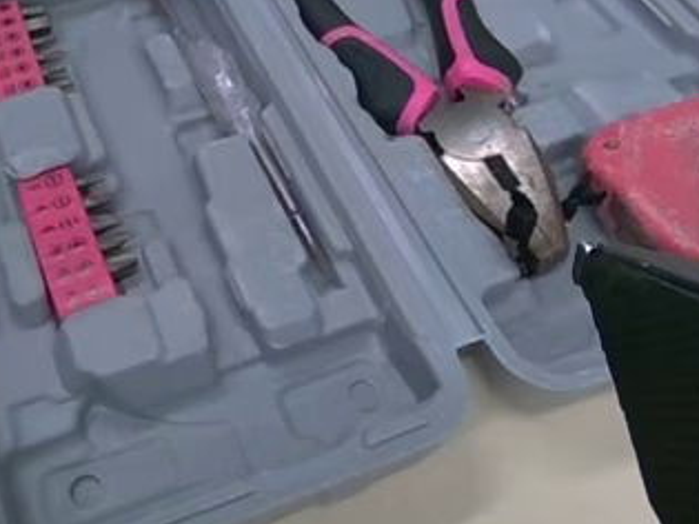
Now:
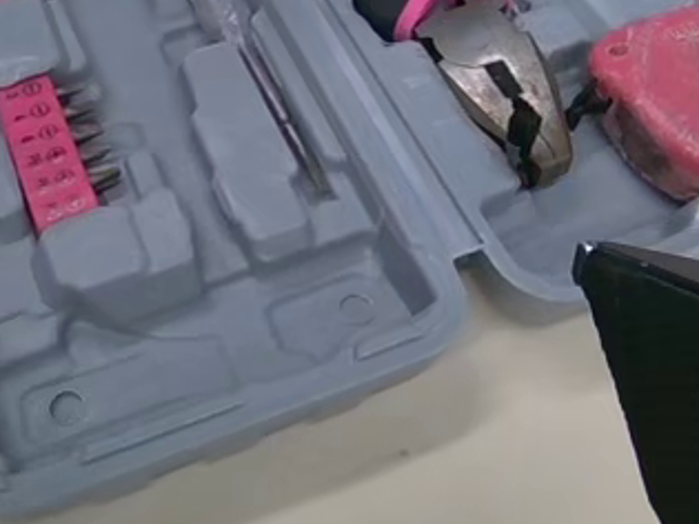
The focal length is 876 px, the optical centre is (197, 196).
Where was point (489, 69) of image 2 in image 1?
[488, 163]
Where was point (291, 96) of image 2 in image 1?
[300, 188]
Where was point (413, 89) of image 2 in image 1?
[417, 183]
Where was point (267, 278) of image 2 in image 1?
[278, 365]
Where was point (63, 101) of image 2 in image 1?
[82, 191]
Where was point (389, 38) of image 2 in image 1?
[392, 132]
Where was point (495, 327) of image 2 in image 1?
[498, 414]
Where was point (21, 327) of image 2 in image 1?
[41, 411]
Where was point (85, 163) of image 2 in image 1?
[104, 252]
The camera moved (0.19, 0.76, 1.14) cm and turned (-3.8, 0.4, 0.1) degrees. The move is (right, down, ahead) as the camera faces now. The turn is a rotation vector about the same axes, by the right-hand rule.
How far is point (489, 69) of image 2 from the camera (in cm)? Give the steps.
Match in image 1: (488, 163)
Lens distortion: small
Without the rotation = (488, 163) rotated by (3.8, -0.4, -0.1) degrees = (482, 104)
Disparity in y = 104 - 69 = 35 px
Pixels from centre = 104 - 196 = -92 px
Depth = (focal length · move down - pixels from centre · move ahead) / disparity = (876 · 0.76 - (-92) · 1.14) / 35 = (665.76 - (-104.88)) / 35 = 770.64 / 35 = 22.0 cm
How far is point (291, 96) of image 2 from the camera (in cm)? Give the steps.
Match in image 1: (300, 188)
Lens distortion: small
Without the rotation = (300, 188) rotated by (3.8, -0.4, -0.1) degrees = (294, 130)
Disparity in y = 130 - 96 = 34 px
Pixels from centre = 130 - 196 = -66 px
Depth = (focal length · move down - pixels from centre · move ahead) / disparity = (876 · 0.76 - (-66) · 1.14) / 34 = (665.76 - (-75.24)) / 34 = 741 / 34 = 21.8 cm
